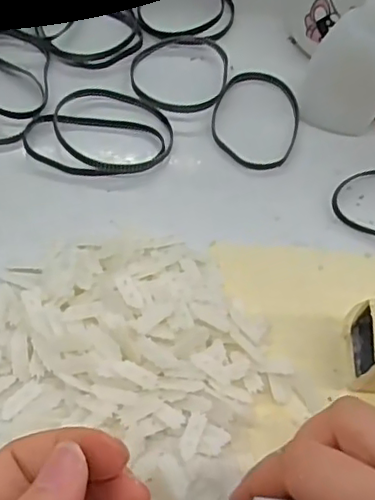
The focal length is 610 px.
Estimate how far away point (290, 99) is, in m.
0.337
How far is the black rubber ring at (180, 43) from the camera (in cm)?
35.3
